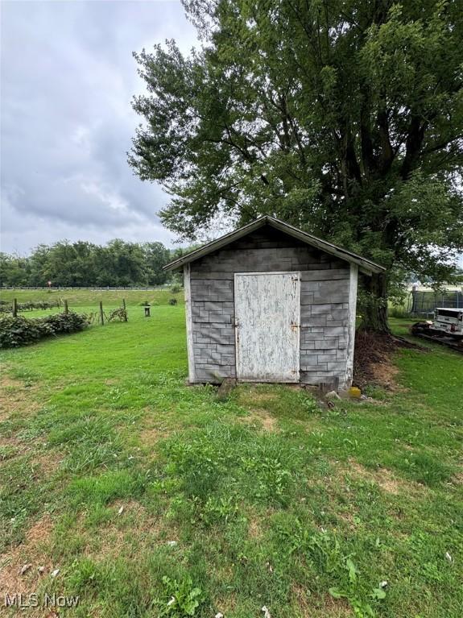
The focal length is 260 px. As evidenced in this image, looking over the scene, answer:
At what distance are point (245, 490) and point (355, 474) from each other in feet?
4.25

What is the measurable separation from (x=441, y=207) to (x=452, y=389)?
4510mm

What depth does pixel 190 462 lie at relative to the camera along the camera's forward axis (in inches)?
118

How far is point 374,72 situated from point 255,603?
873 centimetres

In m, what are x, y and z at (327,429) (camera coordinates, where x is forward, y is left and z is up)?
(3.82, -1.42, -1.79)

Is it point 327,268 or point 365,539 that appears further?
point 327,268

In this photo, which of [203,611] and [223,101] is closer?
[203,611]

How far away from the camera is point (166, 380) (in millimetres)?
5743

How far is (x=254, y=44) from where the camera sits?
781cm

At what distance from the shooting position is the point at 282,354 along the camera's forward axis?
17.5 feet

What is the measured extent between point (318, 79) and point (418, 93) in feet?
8.03

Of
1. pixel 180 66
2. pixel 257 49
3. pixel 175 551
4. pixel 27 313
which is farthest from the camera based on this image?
pixel 27 313

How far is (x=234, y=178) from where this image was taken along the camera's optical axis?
10636 millimetres

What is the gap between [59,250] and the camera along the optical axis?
60357mm

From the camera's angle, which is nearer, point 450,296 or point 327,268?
point 327,268

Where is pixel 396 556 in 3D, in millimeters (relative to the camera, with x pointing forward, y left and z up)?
(1987, -1274, -1907)

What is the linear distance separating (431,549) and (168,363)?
5.95 metres

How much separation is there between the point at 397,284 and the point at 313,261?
456 cm

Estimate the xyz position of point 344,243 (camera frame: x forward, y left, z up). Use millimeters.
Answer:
(7275, -3195, 1856)

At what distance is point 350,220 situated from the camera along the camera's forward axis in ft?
26.0

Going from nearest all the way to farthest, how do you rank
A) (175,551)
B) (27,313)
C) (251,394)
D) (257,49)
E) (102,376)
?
(175,551)
(251,394)
(102,376)
(257,49)
(27,313)

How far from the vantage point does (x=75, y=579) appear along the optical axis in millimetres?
1804

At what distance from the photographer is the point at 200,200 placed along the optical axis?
36.6 ft
